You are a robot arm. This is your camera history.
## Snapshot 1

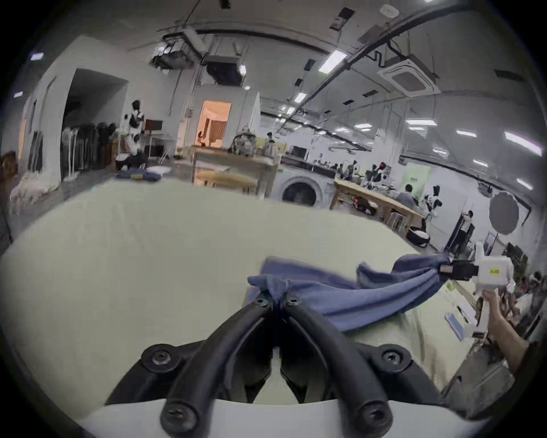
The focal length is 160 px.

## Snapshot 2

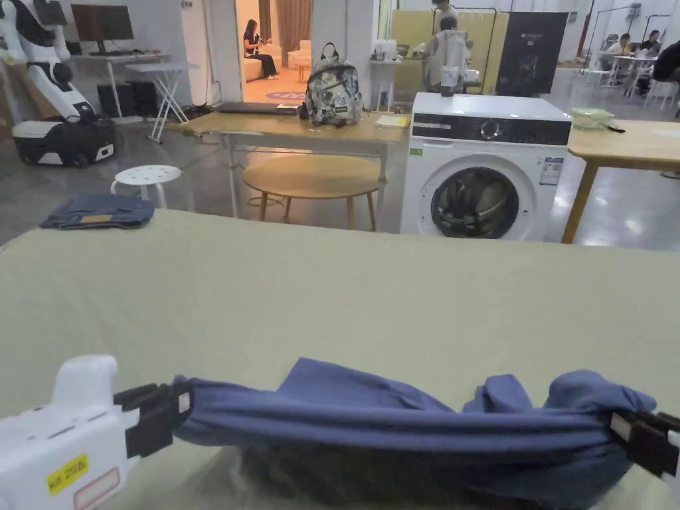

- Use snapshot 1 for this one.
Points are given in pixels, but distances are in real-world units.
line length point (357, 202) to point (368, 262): 4.23 m
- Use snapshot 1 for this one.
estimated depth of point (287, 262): 0.45 m
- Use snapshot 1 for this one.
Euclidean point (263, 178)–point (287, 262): 1.38 m
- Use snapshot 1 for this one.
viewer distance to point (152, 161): 3.71 m
